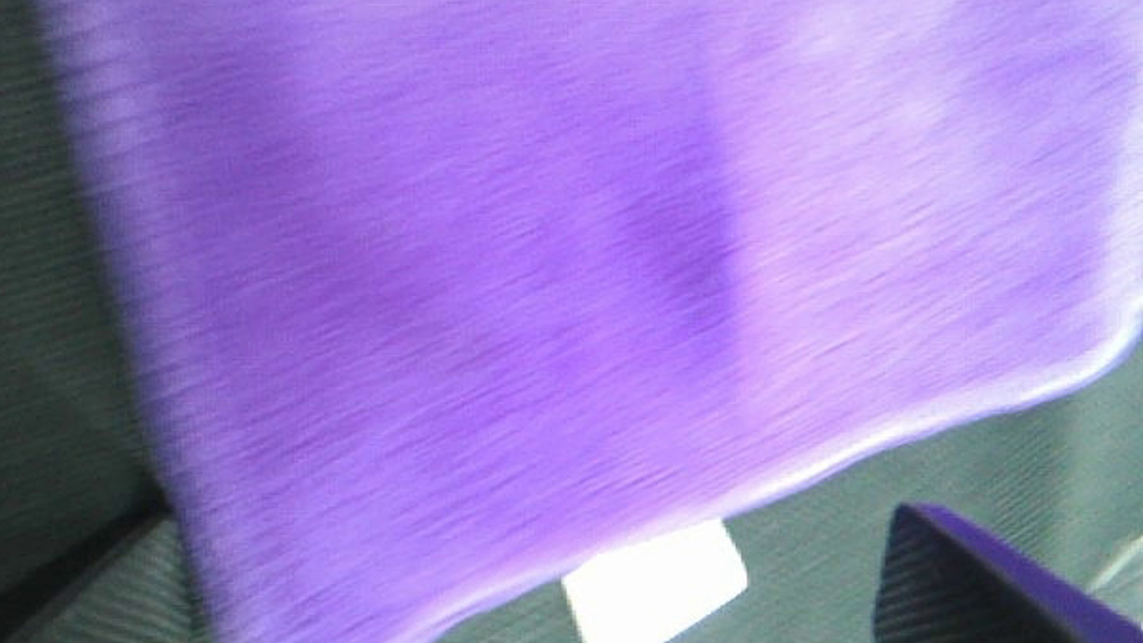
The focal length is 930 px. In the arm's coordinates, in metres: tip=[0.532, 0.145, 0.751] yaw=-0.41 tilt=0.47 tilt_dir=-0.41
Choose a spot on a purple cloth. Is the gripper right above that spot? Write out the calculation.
Purple cloth: at (543, 239)
Where the gripper would land: (472, 505)
Gap right in the image ≈ 0.011 m
Gap up in the image ≈ 0.039 m
Image right, in the arm's axes = (cos(yaw), sin(yaw)) = (cos(-0.41), sin(-0.41)) = (0.917, -0.399)
Image up, in the arm's axes = (-sin(yaw), cos(yaw)) = (0.399, 0.917)
Move = gap right × image right + gap up × image up = 0.011 × (0.917, -0.399) + 0.039 × (0.399, 0.917) = (0.026, 0.031) m
Target = tip + move = (0.532, 0.145) + (0.026, 0.031) = (0.558, 0.176) m
Length of the move = √(0.026² + 0.031²) = 0.040 m
Lined up (within 0.02 m)? 0.040 ≥ 0.02, so no
